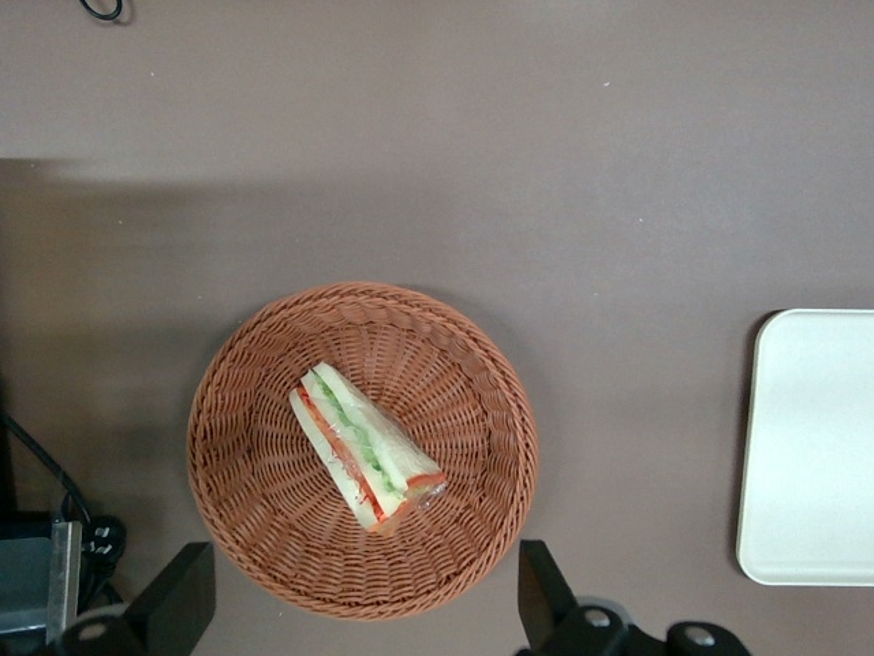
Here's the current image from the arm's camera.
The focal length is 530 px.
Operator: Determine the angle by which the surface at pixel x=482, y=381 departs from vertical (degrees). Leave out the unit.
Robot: 28
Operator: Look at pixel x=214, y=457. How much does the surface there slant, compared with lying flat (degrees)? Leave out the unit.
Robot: 66
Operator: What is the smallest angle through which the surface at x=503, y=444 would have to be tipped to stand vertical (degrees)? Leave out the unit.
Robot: 32
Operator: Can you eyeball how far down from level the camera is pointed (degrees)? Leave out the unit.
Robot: 85
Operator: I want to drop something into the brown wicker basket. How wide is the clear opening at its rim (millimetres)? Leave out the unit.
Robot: 270
